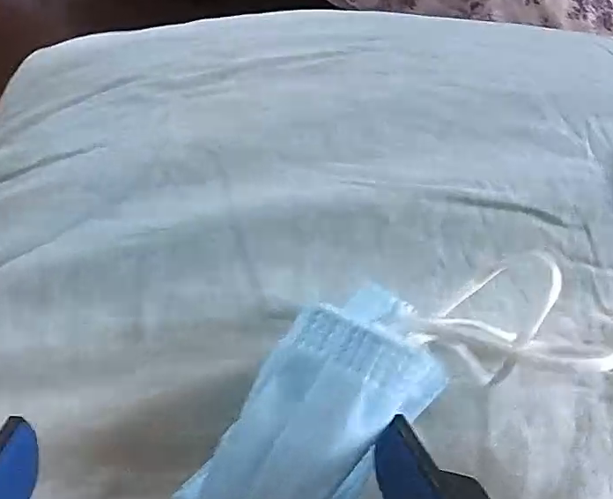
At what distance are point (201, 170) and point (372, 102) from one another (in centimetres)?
6.6

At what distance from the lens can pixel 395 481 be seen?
0.333 feet

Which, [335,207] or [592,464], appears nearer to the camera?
[592,464]

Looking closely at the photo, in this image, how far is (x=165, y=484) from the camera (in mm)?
123

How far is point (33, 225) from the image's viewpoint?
0.166m

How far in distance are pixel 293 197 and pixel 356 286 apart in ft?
0.116

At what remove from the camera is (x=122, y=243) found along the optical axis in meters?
0.160

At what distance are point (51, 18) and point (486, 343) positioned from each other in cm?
127.2

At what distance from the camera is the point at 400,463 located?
3.98 inches

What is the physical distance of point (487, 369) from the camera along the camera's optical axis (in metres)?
0.141

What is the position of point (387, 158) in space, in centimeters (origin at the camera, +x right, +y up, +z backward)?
(2.7, 3.0, -17.5)

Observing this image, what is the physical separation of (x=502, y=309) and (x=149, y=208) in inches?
4.42

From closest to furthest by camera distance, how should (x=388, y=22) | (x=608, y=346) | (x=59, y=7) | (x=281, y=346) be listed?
(x=281, y=346)
(x=608, y=346)
(x=388, y=22)
(x=59, y=7)

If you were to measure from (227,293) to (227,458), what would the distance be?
5.2cm

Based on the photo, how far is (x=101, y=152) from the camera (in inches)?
7.10

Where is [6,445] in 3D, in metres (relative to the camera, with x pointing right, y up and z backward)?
(-0.057, -0.038, -0.088)

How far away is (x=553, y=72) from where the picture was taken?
0.203m

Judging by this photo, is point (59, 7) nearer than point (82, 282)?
No

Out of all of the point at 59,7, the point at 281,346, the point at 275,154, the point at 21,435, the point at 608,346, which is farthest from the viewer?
the point at 59,7

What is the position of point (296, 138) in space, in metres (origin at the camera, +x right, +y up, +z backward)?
(-0.003, 0.037, -0.180)

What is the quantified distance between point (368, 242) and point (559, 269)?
62mm

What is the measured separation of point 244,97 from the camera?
191mm

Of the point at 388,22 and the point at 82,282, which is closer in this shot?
the point at 82,282
